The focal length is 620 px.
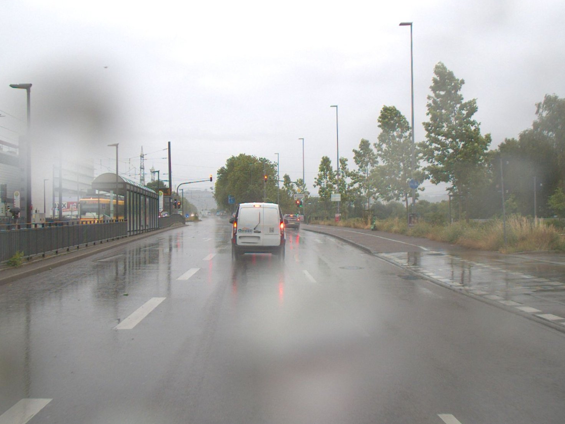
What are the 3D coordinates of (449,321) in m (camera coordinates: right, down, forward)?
(2.40, 1.51, 8.99)

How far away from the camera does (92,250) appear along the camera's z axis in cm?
2223

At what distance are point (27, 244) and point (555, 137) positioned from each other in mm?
68099

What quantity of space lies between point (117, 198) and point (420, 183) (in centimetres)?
1763

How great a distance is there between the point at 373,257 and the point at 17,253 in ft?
38.6

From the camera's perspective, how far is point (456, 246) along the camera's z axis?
25175 mm

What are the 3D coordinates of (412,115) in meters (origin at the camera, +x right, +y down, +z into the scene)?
(7.81, -5.53, 37.61)

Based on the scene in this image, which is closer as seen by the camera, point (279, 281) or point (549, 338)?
point (549, 338)

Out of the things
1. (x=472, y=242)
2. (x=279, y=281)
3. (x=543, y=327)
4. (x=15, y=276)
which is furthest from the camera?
(x=472, y=242)

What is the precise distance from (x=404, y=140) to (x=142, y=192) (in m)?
18.6

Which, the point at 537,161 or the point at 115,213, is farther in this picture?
the point at 537,161

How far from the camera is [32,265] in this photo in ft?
52.3

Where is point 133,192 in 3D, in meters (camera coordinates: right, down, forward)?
(-8.65, -1.07, 35.84)

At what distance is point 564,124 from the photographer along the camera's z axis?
75141 millimetres

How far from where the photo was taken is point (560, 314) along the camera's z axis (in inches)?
374

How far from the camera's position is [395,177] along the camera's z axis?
146ft

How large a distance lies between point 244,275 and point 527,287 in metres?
9.07

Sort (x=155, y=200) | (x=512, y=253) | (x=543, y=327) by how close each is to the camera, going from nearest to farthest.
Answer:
(x=543, y=327)
(x=512, y=253)
(x=155, y=200)

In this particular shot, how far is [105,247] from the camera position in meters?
24.0

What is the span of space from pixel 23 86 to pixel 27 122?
36.6 inches

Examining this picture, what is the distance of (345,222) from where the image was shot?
62716mm

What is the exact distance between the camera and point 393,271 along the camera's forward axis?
16732mm

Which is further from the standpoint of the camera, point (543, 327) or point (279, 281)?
point (279, 281)
